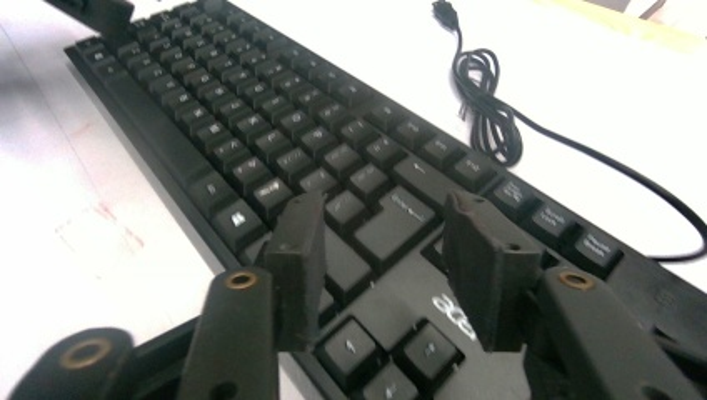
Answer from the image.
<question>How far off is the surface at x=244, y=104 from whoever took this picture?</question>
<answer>20.8cm</answer>
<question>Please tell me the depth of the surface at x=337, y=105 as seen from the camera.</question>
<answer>20.3cm</answer>
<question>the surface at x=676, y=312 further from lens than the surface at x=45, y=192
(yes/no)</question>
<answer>No</answer>
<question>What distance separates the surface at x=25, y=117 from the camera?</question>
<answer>23.3cm</answer>
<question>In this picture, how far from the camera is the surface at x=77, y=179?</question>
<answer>19.9cm</answer>
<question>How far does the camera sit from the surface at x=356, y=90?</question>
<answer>21.1cm</answer>
